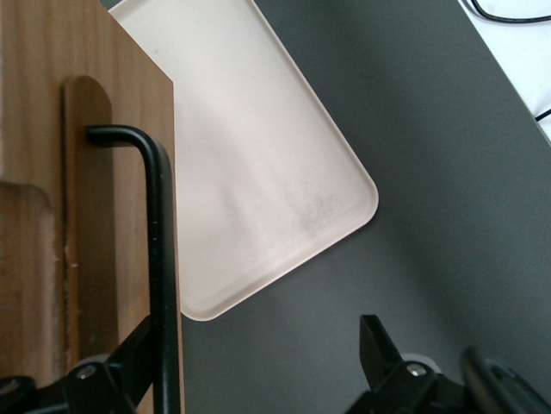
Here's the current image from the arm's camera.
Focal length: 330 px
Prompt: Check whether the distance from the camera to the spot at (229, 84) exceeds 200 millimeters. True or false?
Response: true

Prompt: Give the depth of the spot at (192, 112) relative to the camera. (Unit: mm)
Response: around 398 millimeters

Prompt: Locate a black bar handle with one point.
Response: (157, 260)

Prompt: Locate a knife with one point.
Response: no knife in view

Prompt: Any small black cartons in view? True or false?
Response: false

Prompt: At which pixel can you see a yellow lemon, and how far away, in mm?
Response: no yellow lemon in this image

